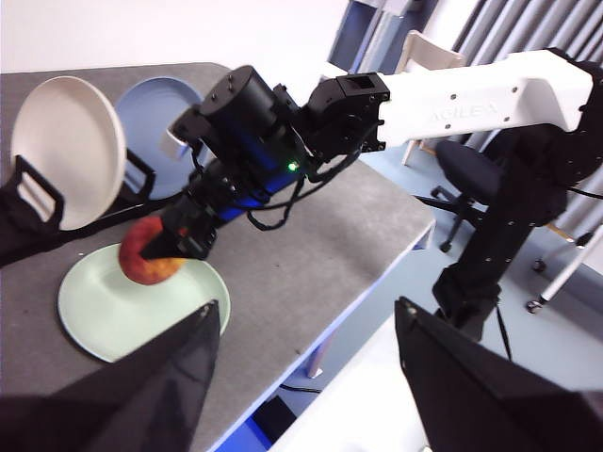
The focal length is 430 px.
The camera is 47.4 cm above the table.
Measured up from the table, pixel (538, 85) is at 41.7 cm.
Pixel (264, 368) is 0.0 cm above the table.
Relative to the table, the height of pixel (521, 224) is 26.9 cm.
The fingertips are 37.8 cm off the table.
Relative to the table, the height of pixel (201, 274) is 1.7 cm.
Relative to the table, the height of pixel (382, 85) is 36.9 cm.
